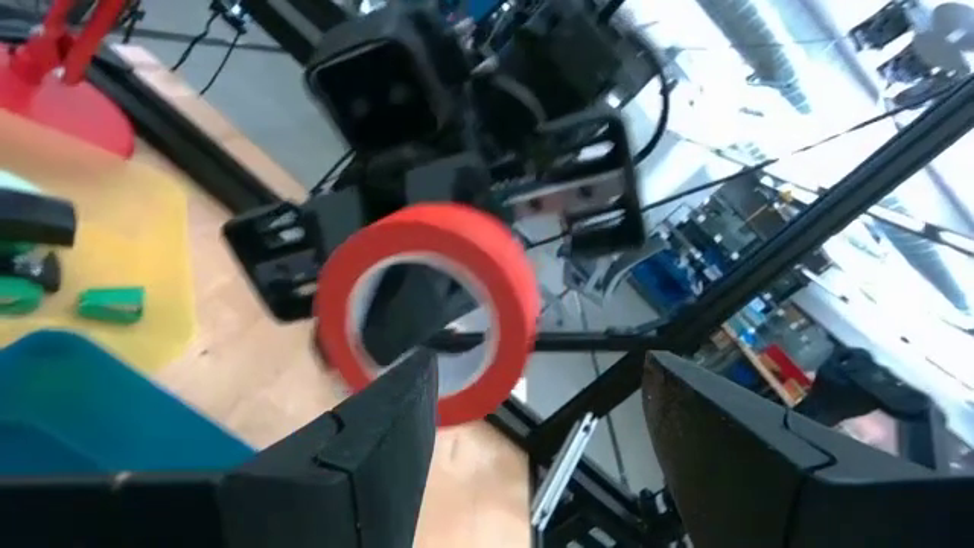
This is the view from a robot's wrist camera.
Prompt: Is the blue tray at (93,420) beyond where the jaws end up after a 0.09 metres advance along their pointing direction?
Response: yes

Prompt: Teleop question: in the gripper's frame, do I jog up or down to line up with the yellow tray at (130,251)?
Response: down

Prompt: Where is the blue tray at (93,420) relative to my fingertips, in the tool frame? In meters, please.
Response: left by 0.241; down by 0.118; forward by 0.140

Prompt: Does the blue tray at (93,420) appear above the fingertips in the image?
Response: no

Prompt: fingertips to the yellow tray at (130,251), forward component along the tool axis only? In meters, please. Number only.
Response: 0.284

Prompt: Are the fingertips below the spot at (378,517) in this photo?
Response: no

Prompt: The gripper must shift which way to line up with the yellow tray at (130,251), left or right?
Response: left

